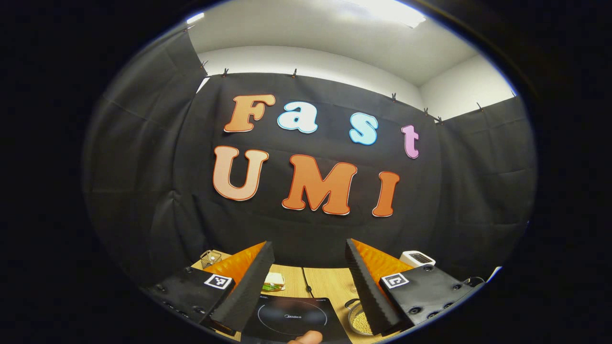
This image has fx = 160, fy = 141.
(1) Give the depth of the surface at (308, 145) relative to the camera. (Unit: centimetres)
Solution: It's 80 cm away.
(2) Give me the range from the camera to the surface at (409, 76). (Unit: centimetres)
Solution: I'd estimate 180 cm.
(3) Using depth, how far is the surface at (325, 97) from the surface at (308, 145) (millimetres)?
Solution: They're about 448 mm apart.
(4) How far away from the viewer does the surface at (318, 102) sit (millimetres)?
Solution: Somewhere near 899 mm.
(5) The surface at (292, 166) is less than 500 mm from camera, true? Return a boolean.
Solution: false
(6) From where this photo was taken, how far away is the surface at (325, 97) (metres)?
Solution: I'd estimate 0.91 m.
